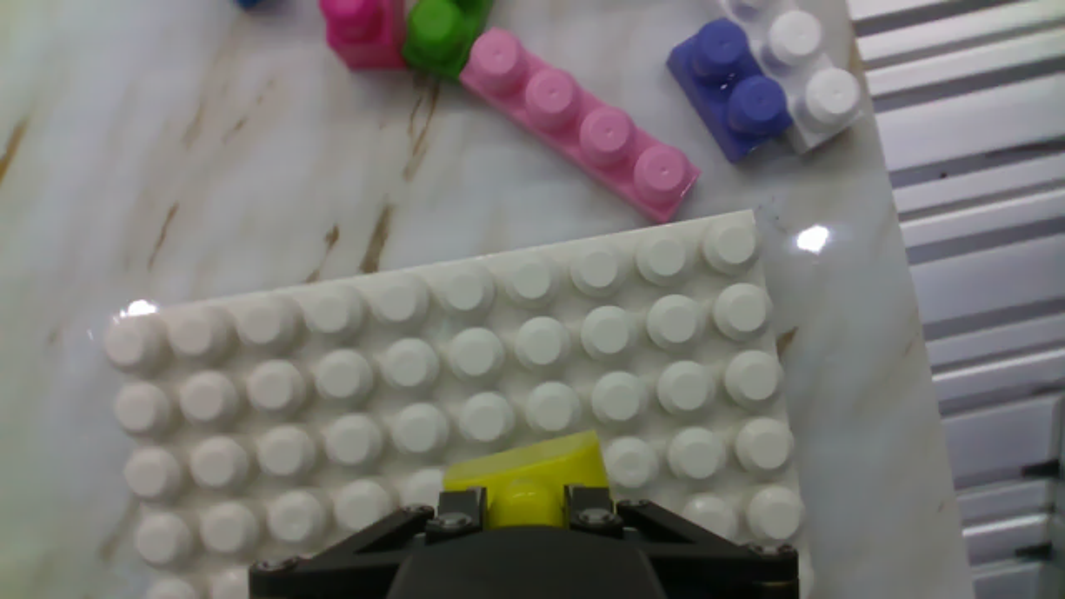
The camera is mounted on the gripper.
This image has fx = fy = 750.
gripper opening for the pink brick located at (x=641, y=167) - 3 centimetres
